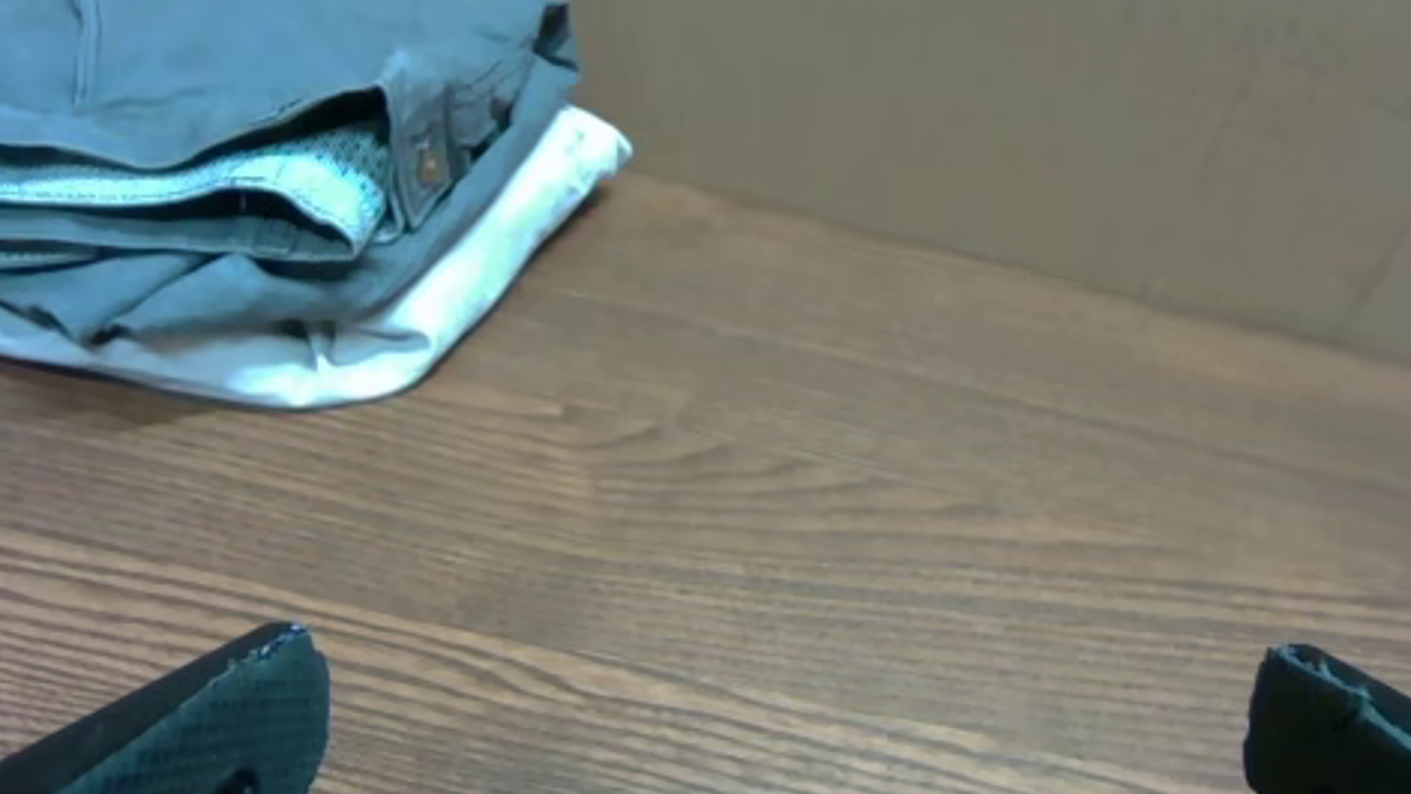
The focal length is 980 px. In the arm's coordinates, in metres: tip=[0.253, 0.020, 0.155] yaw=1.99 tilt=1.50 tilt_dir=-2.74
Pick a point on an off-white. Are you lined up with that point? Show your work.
Off-white: pixel (480, 262)
Where the gripper would land if it went straight down: below the image
Error right in the image ≈ -0.104 m
Error up in the image ≈ 0.306 m
Image right, in the arm's axes = (cos(yaw), sin(yaw)) = (cos(1.99), sin(1.99)) = (-0.407, 0.913)
Image up, in the arm's axes = (-sin(yaw), cos(yaw)) = (-0.913, -0.407)
Move = error right * image right + error up * image up = -0.104 * (-0.407, 0.913) + 0.306 * (-0.913, -0.407) = (-0.237, -0.219) m
Target = tip + move = (0.253, 0.020) + (-0.237, -0.219) = (0.016, -0.199) m
Distance to move = sqrt((-0.237)^2 + (-0.219)^2) = 0.323 m
Lined up (within 0.02 m)? 0.323 >= 0.02, so no
